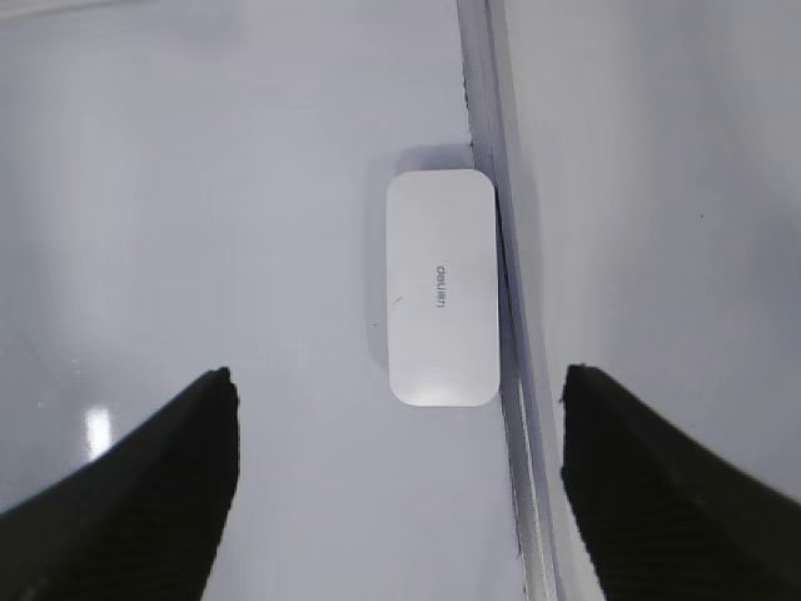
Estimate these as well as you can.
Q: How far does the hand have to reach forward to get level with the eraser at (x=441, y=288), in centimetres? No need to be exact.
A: 22 cm
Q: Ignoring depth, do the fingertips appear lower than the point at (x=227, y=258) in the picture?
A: yes
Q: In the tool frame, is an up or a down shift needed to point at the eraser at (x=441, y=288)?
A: down
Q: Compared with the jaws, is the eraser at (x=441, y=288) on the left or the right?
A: right
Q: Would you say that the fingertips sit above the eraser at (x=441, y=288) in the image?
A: no
